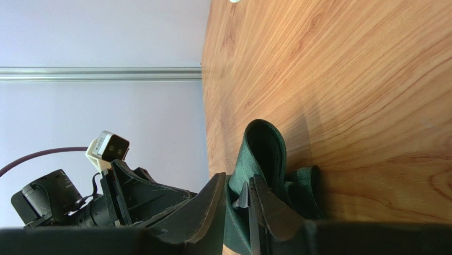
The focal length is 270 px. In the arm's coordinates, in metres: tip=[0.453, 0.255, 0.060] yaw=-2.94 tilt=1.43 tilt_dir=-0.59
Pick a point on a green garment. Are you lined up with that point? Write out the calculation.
Green garment: pixel (270, 162)
Spot straight below the gripper: (282, 179)
Error right in the image ≈ -0.002 m
Error up in the image ≈ 0.010 m
Image right, in the arm's axes = (cos(yaw), sin(yaw)) = (cos(-2.94), sin(-2.94)) = (-0.980, -0.200)
Image up, in the arm's axes = (-sin(yaw), cos(yaw)) = (0.200, -0.980)
Move = error right * image right + error up * image up = -0.002 * (-0.980, -0.200) + 0.010 * (0.200, -0.980) = (0.004, -0.009) m
Goal = tip + move = (0.453, 0.255) + (0.004, -0.009) = (0.457, 0.246) m
Distance to move = sqrt(0.004^2 + (-0.009)^2) = 0.010 m
Lined up (within 0.02 m)? 0.010 < 0.02, so yes
